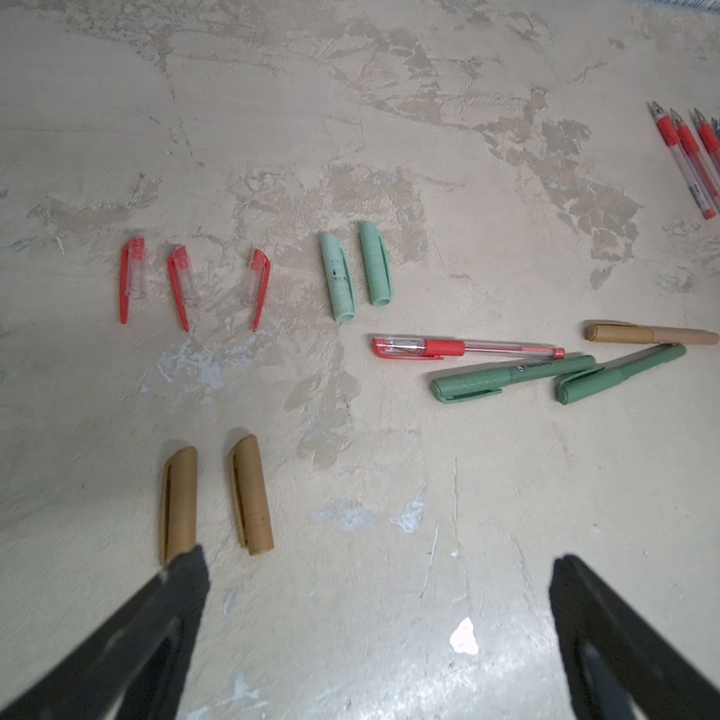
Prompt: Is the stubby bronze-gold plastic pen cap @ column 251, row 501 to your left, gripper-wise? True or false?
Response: True.

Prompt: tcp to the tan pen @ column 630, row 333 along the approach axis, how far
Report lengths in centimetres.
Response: 22.9

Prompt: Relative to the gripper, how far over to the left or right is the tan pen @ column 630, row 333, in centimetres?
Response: right: 20.6

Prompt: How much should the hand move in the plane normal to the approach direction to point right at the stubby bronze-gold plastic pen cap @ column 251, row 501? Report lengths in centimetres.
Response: left: 6.6 and down: 7.9

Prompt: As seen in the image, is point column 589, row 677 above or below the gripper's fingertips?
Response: Below.

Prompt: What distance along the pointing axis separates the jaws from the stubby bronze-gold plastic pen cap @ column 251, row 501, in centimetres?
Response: 9.9

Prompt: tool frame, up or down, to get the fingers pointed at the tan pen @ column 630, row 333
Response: down

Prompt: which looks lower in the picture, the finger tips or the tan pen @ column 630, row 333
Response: The finger tips.

